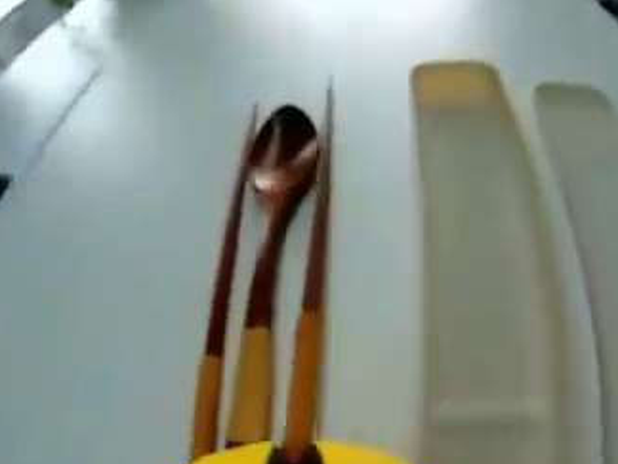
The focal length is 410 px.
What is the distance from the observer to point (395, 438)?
0.12 m

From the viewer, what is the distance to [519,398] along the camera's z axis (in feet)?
0.38

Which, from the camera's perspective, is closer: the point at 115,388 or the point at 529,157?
the point at 115,388

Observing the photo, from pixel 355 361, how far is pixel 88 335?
138 mm

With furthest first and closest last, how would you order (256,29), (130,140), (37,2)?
1. (37,2)
2. (256,29)
3. (130,140)

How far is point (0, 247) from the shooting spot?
0.26 metres

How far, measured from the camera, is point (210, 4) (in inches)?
17.98

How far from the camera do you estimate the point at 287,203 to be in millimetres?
192

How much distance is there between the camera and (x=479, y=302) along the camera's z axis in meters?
0.14

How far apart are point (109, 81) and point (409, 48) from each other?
32.2cm

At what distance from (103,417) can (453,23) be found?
35.3 cm

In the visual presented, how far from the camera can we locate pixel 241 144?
23.8 centimetres

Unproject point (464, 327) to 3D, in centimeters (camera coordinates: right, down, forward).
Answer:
(5.8, 3.5, 13.8)

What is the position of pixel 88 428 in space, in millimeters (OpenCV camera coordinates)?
(-102, 89, 148)

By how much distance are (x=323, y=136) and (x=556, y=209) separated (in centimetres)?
12.9

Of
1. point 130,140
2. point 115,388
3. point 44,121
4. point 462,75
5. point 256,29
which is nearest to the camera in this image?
point 115,388

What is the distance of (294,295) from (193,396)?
0.06 metres

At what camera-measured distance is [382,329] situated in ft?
0.48

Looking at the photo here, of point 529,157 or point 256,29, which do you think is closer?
point 529,157

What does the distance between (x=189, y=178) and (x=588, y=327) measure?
22.0 centimetres

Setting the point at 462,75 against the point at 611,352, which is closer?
the point at 611,352

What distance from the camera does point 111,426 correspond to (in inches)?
5.78

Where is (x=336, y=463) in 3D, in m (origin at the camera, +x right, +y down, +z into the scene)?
(0.007, 0.057, 0.087)
